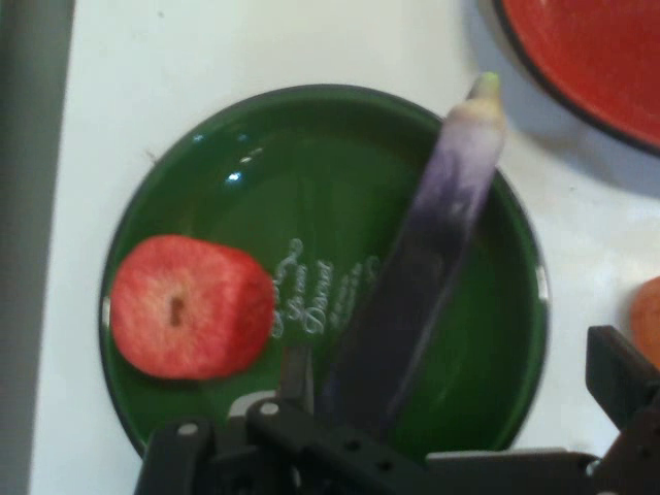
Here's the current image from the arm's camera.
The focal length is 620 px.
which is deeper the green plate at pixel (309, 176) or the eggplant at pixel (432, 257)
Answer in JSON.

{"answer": "green plate"}

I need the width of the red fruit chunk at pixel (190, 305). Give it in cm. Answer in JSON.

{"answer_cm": 7.7}

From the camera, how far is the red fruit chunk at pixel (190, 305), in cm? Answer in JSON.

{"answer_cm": 27.6}

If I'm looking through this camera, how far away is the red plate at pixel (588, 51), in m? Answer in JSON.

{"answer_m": 0.322}

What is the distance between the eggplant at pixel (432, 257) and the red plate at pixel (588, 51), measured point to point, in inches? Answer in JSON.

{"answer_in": 5.8}

